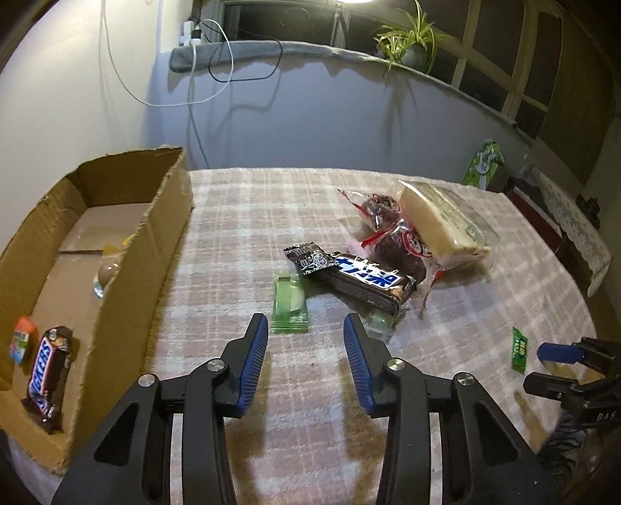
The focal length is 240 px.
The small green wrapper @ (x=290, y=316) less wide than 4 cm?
Yes

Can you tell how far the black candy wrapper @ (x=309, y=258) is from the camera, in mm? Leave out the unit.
168

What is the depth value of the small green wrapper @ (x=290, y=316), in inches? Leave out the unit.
6

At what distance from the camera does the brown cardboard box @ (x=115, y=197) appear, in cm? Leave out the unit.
19

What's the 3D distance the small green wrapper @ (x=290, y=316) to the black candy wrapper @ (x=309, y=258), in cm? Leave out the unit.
4

